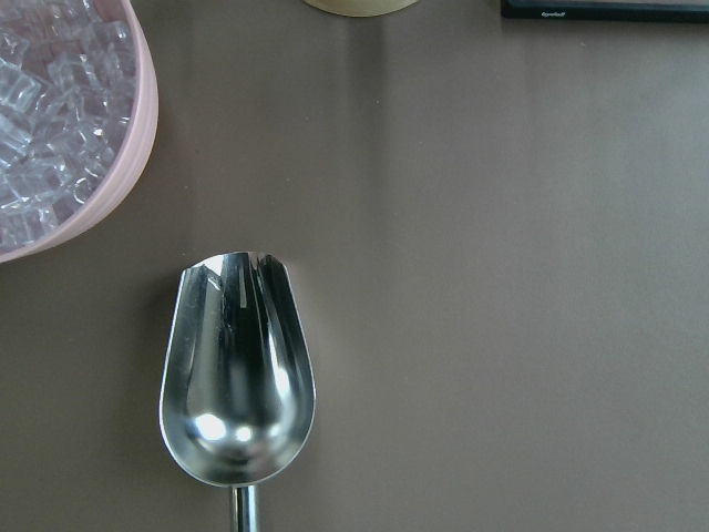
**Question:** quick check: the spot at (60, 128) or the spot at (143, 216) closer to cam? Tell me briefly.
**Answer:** The spot at (60, 128) is nearer.

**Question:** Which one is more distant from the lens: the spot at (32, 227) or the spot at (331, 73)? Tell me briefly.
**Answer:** The spot at (331, 73) is farther.

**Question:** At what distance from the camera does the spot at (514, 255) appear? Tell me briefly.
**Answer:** Looks like 35.1 cm.

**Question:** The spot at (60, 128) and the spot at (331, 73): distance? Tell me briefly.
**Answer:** The distance is about 17.5 cm.

